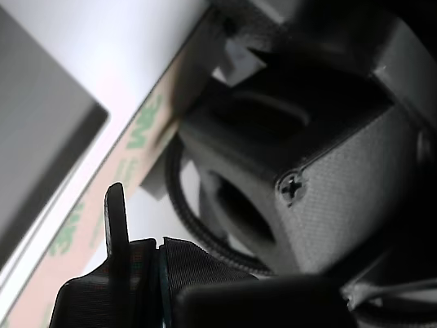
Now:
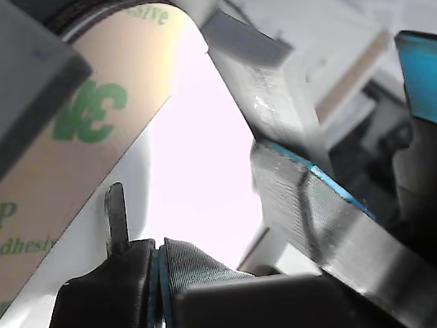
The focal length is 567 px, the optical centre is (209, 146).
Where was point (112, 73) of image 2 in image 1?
out of view
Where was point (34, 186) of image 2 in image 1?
out of view
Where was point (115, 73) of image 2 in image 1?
out of view
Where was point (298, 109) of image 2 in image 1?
out of view
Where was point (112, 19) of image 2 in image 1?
out of view
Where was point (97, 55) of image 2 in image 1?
out of view
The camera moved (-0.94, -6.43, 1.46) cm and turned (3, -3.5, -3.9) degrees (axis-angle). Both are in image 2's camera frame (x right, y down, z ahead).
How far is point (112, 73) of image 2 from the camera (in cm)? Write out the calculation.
Same point in image 1: out of view, so can't triangulate
Depth by eye ≈ 9.9 cm
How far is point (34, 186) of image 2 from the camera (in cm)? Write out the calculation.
Same point in image 1: out of view, so can't triangulate
Depth by eye ≈ 9.7 cm
